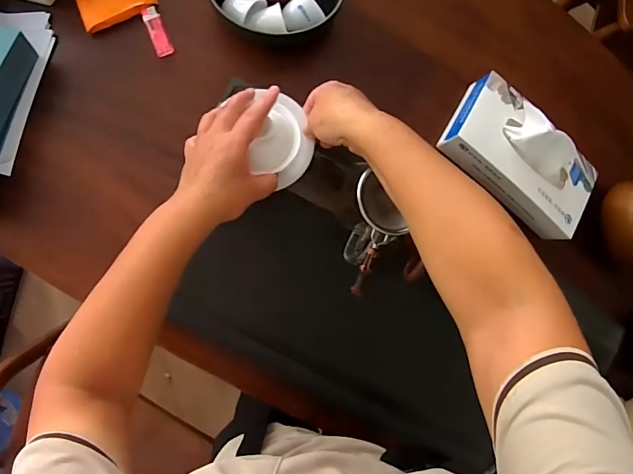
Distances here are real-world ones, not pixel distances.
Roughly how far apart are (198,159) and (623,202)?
2.057 ft

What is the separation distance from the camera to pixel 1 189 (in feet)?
1.713

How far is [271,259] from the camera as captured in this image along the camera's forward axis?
0.533 metres

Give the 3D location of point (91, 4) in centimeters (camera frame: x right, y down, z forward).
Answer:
(-31.2, -35.4, 53.9)

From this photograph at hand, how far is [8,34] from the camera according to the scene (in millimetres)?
458

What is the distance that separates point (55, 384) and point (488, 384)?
317mm

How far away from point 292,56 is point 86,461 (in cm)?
53.9

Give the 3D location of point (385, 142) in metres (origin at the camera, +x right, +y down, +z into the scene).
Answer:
(0.061, -0.081, 0.379)

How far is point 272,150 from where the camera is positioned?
45.3 cm

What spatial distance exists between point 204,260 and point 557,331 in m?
0.403

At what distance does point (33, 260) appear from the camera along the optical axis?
21.56 inches

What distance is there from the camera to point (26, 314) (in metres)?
1.246

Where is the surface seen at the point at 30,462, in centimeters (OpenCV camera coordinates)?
(-18.1, 14.6, 22.0)

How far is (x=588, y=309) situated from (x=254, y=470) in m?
0.600

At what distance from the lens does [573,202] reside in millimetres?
569

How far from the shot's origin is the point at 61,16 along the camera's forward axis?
0.541 m

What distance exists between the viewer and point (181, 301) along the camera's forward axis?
539mm
